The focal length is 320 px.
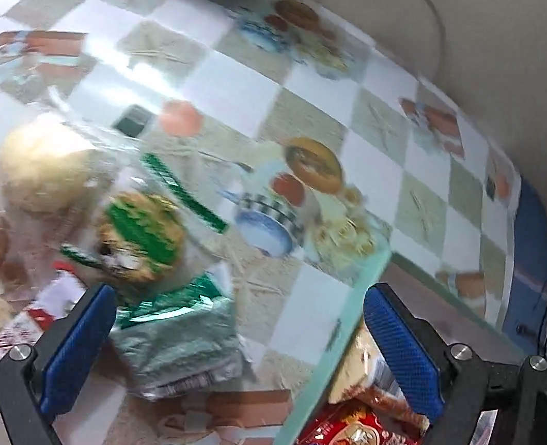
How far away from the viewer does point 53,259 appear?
0.507ft

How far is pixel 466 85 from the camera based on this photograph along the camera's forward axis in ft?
1.064

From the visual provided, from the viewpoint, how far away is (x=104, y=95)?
189mm

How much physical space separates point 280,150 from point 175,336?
0.493ft

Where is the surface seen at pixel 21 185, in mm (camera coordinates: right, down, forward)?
(-128, -17, 124)

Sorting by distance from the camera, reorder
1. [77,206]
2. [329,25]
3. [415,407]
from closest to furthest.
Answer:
[415,407] → [77,206] → [329,25]

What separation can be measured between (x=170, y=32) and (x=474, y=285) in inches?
15.00

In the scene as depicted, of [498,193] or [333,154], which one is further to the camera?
[498,193]

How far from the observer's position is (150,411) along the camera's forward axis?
157 mm

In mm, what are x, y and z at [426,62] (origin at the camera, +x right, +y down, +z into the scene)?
(194, -189, 323)

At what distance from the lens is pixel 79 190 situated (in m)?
0.153

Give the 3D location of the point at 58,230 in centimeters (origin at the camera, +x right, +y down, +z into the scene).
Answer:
(-11.9, 0.7, 14.8)

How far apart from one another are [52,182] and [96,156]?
5.0cm

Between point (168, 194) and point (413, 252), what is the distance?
206mm

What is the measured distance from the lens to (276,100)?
242 millimetres

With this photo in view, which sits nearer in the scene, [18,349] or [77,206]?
[18,349]

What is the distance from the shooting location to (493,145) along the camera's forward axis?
34.7 cm

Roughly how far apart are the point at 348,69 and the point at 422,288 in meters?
0.215

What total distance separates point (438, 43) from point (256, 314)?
13.72 inches

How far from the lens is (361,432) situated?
167 mm

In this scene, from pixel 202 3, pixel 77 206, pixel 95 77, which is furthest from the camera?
pixel 202 3

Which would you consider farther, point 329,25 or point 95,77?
point 329,25

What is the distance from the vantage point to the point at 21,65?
0.166 metres
